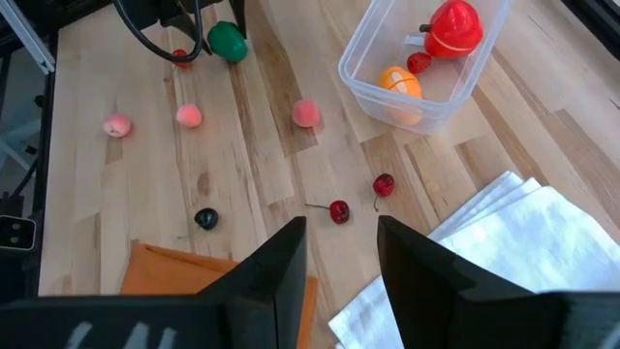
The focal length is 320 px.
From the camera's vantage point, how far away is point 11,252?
15.36 inches

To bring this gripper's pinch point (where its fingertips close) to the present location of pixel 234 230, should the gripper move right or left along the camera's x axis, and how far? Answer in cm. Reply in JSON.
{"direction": "left", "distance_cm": 10.4}

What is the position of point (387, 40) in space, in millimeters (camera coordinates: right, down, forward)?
(85, -160, 372)

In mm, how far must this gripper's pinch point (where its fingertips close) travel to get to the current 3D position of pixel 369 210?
228

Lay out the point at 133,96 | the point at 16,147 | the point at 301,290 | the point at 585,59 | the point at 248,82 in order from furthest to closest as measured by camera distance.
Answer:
the point at 16,147 > the point at 133,96 > the point at 248,82 > the point at 585,59 > the point at 301,290

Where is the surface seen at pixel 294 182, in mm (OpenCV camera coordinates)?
(-25, 8, 363)

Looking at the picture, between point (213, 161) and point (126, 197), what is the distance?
13.1 cm

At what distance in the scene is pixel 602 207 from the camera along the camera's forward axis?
0.917ft

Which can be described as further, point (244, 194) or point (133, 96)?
point (133, 96)

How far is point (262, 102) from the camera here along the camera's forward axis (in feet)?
1.362

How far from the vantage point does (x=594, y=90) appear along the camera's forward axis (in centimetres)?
31.6

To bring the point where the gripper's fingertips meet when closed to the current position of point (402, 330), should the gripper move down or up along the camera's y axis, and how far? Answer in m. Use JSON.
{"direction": "down", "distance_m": 0.023}

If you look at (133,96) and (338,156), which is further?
(133,96)

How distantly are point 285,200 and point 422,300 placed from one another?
294mm

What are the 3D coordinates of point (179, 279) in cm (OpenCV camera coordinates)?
(-14.9, 11.4, 34.3)

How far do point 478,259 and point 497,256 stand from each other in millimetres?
18

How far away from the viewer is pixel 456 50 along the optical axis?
33.8 cm

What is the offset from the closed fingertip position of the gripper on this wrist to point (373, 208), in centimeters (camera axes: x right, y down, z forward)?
(5.0, 1.7, 22.2)

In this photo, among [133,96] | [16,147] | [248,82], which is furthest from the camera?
[16,147]

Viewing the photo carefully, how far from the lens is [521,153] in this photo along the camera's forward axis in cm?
31.2

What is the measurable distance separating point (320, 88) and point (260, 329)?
375mm

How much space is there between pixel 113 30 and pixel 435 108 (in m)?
0.581

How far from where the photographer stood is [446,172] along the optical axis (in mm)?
325

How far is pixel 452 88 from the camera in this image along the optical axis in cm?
35.4

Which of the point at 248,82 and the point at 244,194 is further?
the point at 248,82

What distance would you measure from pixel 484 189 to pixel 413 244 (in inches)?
10.49

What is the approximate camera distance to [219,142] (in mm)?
409
